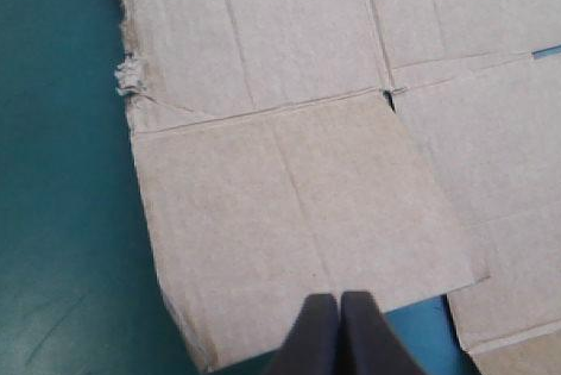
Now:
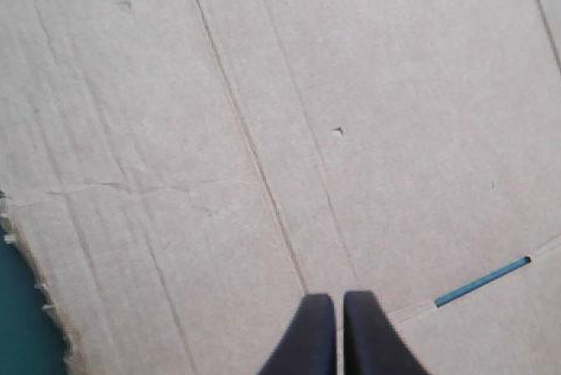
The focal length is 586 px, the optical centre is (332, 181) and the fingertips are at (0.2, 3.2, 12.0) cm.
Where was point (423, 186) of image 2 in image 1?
out of view
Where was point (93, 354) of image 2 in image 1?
[144, 22]
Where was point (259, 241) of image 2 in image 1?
out of view
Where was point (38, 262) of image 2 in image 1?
out of view
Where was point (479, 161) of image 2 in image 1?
out of view
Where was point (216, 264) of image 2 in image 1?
out of view
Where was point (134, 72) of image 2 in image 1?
out of view
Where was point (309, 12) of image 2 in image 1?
out of view
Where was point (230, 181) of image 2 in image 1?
out of view
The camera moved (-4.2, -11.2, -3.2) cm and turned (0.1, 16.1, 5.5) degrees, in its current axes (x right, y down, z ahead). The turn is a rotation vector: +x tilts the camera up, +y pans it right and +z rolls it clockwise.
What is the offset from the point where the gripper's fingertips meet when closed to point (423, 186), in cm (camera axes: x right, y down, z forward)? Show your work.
Match in image 1: out of view, so can't triangulate
Depth by eye ≈ 28.1 cm
Right of the camera = (x - centre x) * depth / focal length = (423 - 332) * 28.1 / 586 = 4.4 cm
Down from the camera = (y - centre y) * depth / focal length = (186 - 181) * 28.1 / 586 = 0.2 cm
From the fingertips = (right, down, depth) - fingertips = (4.4, 0.2, 28.1) - (0.2, 3.2, 12.0) = (4.2, -3.0, 16.1) cm
Is that point where the fingertips would close? no
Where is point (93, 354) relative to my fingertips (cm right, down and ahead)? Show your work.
Match in image 1: (144, 22)
Lens distortion: small
With the camera's turn undone = (144, 22) rotated by (-0.1, -16.1, -5.5) degrees = (-79, 29)
Shift in y = 29 - 354 = -325 px
Pixels from centre = 29 - 181 = -152 px
Depth = (focal length * move down - pixels from centre * move ahead) / shift = (586 * (-11.2) - (-152) * (-3.2)) / (-325) = (-6563.2 - 486.4) / (-325) = -7049.6 / (-325) = 21.7 cm
Right of the camera = (x - centre x) * depth / focal length = (93 - 332) * 21.7 / 586 = -8.9 cm
Down from the camera = (y - centre y) * depth / focal length = (354 - 181) * 21.7 / 586 = 6.4 cm
From the fingertips = (right, down, depth) - fingertips = (-8.9, 6.4, 21.7) - (0.2, 3.2, 12.0) = (-9.1, 3.2, 9.7) cm
Is that point where the fingertips would close? no
